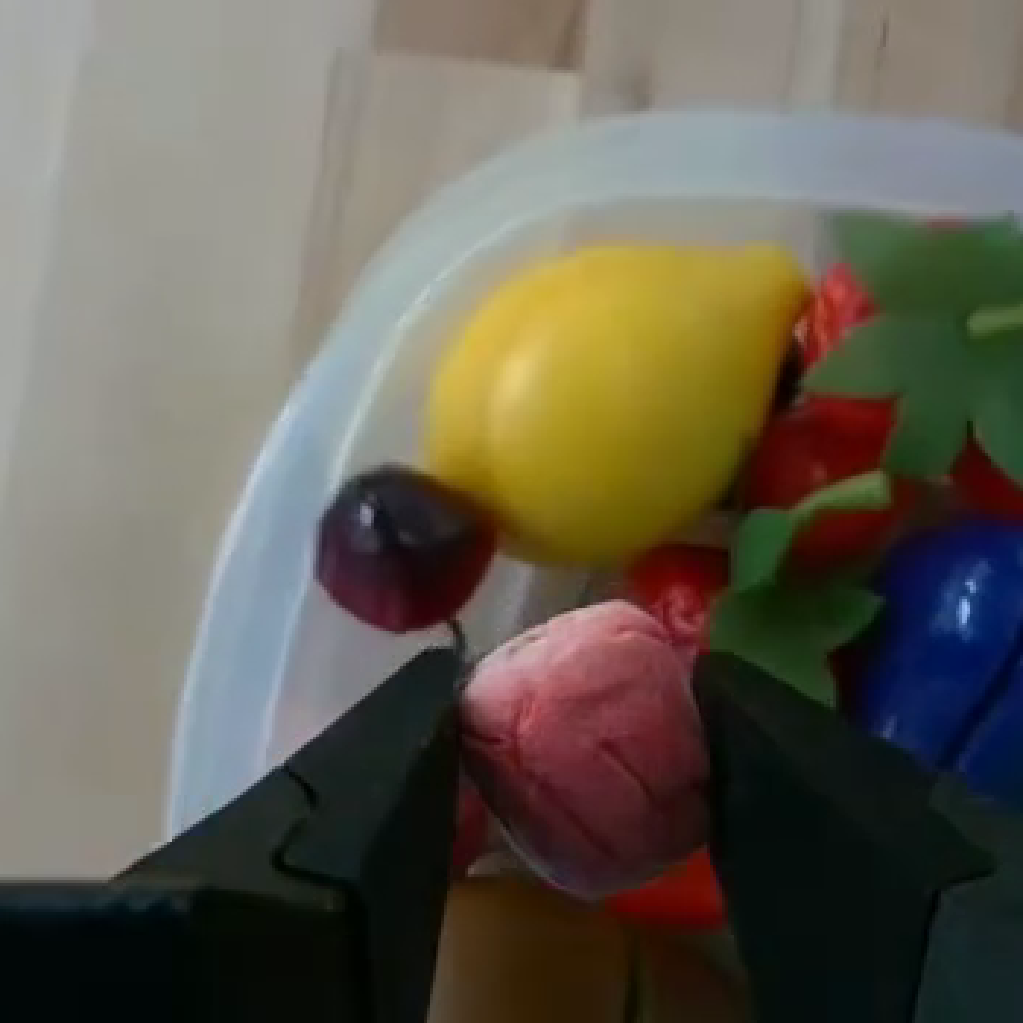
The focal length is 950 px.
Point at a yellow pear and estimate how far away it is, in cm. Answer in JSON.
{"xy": [603, 396], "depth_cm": 11.7}
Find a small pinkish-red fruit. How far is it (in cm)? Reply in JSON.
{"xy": [586, 758], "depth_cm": 9.0}
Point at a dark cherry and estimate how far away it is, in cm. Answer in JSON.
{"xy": [404, 548], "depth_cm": 11.5}
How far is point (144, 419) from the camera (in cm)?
16.6
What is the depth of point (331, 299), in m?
0.167
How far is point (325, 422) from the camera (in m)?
0.165
